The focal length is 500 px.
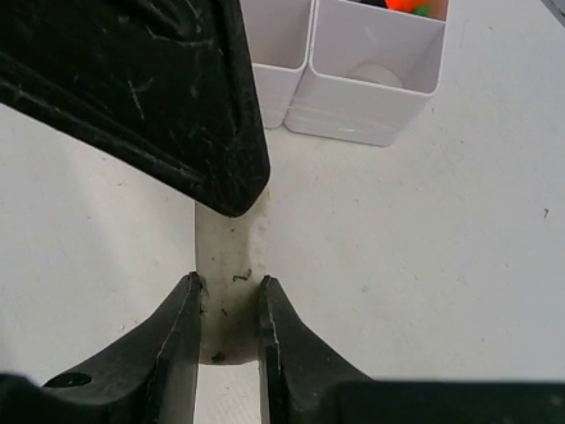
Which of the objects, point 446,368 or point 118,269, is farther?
point 446,368

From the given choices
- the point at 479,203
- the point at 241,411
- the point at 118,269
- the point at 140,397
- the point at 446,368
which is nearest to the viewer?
the point at 140,397

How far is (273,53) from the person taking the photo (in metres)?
0.386

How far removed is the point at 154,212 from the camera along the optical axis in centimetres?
34.8

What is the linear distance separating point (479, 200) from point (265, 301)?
337 mm

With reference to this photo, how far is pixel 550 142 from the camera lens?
457 millimetres

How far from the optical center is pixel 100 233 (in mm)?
333

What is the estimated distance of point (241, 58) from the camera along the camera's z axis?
0.091m

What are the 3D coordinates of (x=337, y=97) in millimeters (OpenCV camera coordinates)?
(38, -79, 357)

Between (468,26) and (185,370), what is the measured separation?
1.631 ft

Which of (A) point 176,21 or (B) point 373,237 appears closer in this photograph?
(A) point 176,21

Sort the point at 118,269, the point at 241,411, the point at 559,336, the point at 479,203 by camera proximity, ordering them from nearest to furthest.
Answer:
the point at 241,411, the point at 118,269, the point at 559,336, the point at 479,203

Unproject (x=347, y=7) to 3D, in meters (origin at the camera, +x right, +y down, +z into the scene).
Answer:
(0.043, -0.137, 0.343)

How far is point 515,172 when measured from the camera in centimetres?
43.5

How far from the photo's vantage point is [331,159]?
399 mm

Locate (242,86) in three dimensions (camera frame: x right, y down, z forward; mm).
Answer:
(-7, -23, 93)

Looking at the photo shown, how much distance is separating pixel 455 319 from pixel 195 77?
325mm

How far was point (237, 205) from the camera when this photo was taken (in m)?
0.103

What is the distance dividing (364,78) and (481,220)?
5.72 inches

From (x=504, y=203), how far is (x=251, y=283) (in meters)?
0.340

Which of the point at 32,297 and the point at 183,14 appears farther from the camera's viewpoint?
the point at 32,297

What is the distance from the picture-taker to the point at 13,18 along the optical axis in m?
0.074

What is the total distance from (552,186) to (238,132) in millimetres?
415
